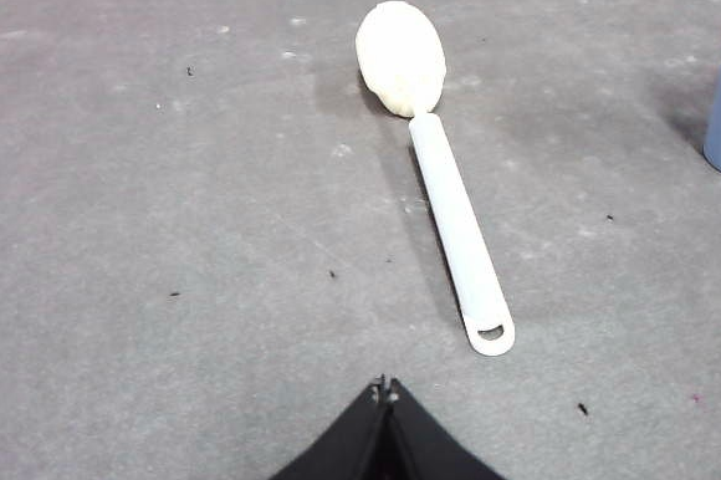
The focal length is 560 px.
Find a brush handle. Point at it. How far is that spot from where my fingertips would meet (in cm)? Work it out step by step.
Where the fingertips would meet: pixel (389, 420), depth ≈ 12.3 cm
Brush handle: pixel (481, 301), depth ≈ 23.4 cm
Ahead = object depth - fingertip depth = 23.4 - 12.3 = 11.1 cm
Right of the fingertips ≈ 3.9 cm
Down from the fingertips ≈ -2.3 cm
Straight-line distance = √(ahead² + right² + down²) = √(11.1² + 3.9² + (-2.3)²) = 12.0 cm
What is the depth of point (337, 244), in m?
0.280
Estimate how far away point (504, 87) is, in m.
0.397
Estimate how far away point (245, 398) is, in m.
0.217
